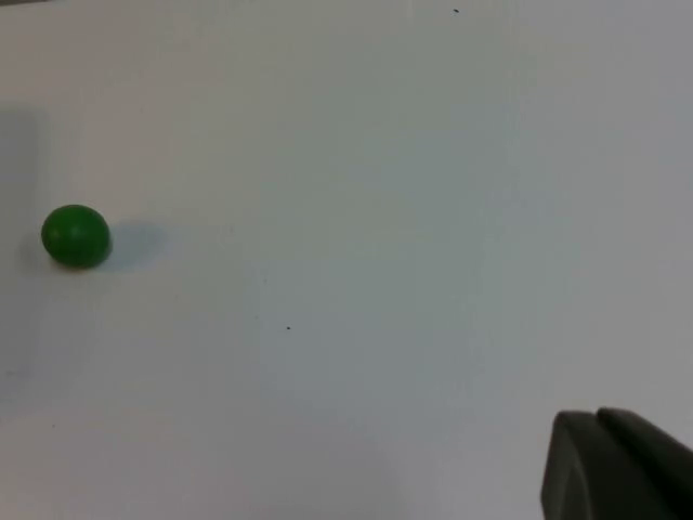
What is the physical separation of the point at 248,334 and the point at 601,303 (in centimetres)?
23.4

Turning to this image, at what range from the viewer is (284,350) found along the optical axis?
43.2 cm

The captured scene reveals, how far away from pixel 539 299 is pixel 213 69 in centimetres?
36.1

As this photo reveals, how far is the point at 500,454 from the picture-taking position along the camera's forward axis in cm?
38.3

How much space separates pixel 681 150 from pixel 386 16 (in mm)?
293

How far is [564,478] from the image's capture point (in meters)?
0.110

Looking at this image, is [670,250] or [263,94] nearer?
[670,250]

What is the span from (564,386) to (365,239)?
0.169m

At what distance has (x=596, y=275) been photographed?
0.451m

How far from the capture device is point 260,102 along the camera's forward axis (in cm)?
57.5

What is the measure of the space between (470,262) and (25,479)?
12.34 inches

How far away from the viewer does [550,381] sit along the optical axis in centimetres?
40.8

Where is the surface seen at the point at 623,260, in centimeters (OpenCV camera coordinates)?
(19.0, -1.3, 45.6)

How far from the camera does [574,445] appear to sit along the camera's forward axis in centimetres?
10.6

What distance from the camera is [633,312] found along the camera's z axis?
43.2cm

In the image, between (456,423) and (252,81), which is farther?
(252,81)

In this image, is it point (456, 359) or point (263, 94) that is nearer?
point (456, 359)

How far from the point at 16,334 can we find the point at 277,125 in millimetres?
258

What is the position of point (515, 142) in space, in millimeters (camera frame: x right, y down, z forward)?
(136, -109, 528)

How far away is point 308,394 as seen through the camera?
41.3cm

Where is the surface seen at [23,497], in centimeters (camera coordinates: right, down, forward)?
(-18.7, 12.7, 38.7)
